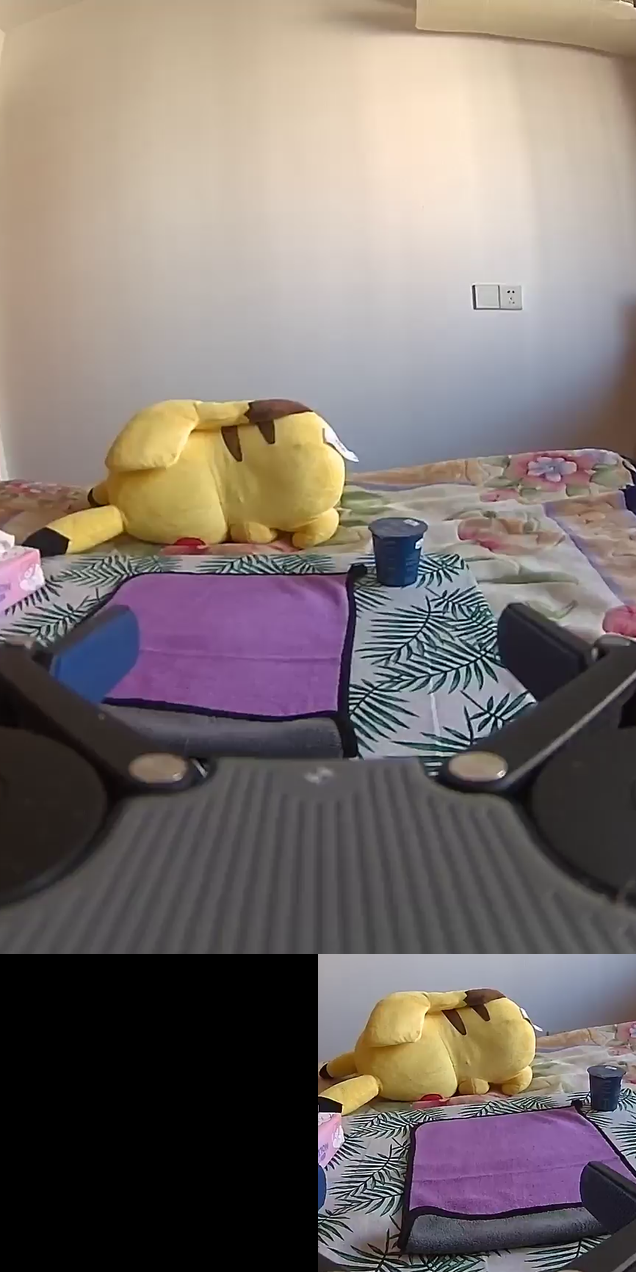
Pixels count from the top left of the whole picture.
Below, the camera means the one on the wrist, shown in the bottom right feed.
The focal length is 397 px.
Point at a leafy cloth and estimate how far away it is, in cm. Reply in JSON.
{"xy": [372, 1173], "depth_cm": 51.8}
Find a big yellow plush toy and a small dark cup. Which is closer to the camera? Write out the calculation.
Big yellow plush toy: pixel (446, 1046), depth: about 82.3 cm
Small dark cup: pixel (606, 1085), depth: about 64.4 cm
Comparison: 64.4 < 82.3
Closer: small dark cup
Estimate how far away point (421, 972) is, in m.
1.80
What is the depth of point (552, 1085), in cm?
85.1
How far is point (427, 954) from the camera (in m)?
1.78
